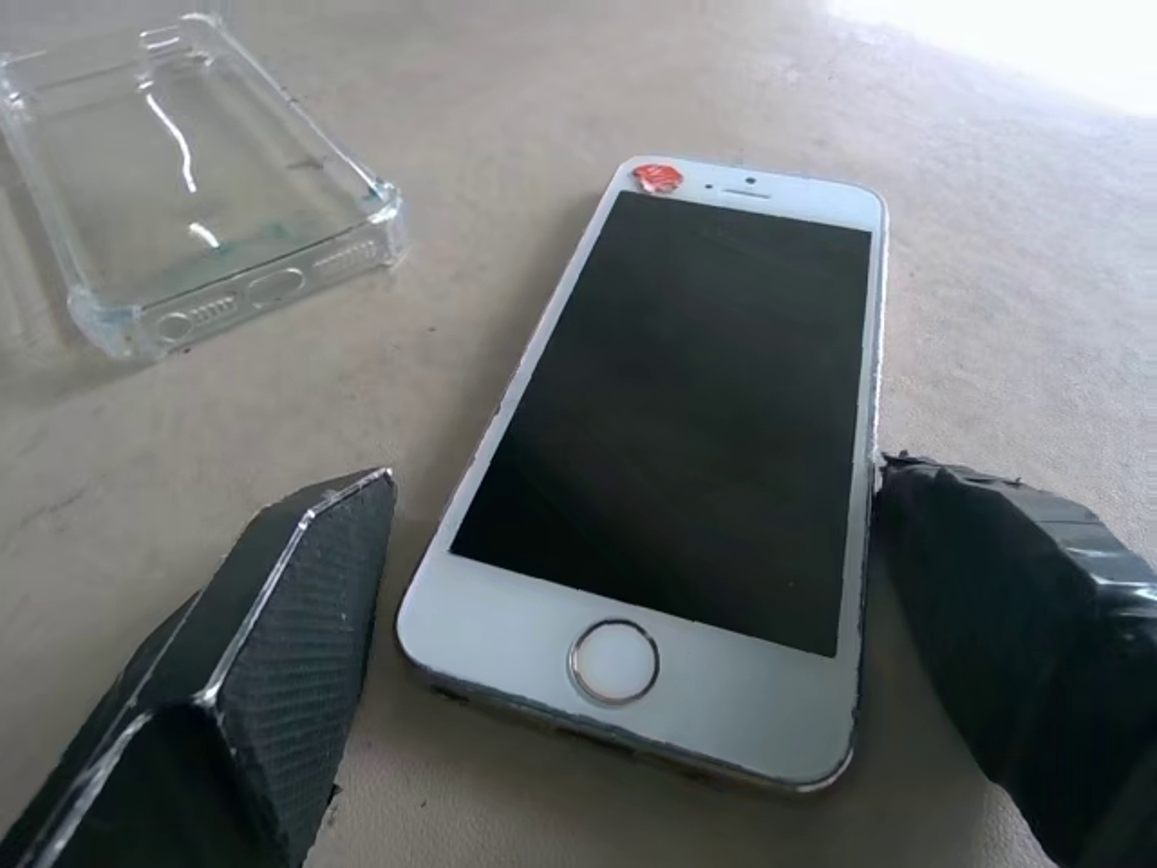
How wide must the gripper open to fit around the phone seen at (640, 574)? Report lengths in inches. Probably around 2.2 in.
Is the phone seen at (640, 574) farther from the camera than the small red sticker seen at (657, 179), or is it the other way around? The small red sticker lies farther out.
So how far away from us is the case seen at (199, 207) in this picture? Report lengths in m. Roughly 0.155 m from the viewpoint.
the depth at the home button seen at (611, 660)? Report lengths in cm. Roughly 8.4 cm.
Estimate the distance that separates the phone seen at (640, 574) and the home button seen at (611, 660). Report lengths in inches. That's roughly 0.5 in.
